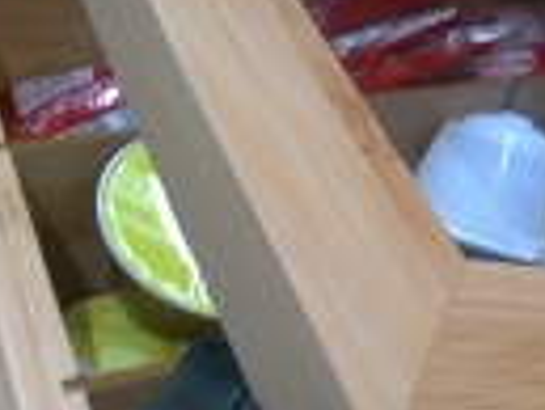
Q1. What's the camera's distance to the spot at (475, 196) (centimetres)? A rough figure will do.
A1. 24 cm

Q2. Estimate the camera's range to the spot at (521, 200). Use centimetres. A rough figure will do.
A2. 24 cm

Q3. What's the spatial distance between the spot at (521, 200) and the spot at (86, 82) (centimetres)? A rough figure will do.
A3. 13 cm

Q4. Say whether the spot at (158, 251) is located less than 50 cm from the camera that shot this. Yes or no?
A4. yes

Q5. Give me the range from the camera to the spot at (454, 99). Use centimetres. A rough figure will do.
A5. 26 cm

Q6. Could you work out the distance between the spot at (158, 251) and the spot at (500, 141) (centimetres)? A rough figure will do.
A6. 10 cm

